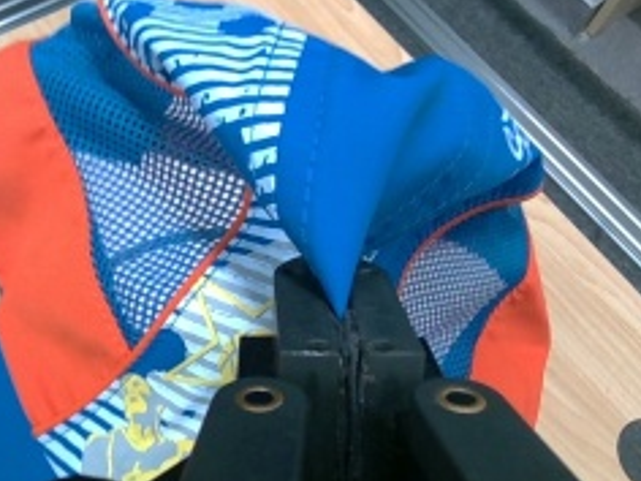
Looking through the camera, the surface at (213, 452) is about 6cm away.
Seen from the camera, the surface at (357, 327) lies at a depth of 9cm.
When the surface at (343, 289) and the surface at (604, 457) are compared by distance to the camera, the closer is the surface at (343, 289).
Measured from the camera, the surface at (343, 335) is 9cm away.
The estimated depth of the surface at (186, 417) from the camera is 12cm.
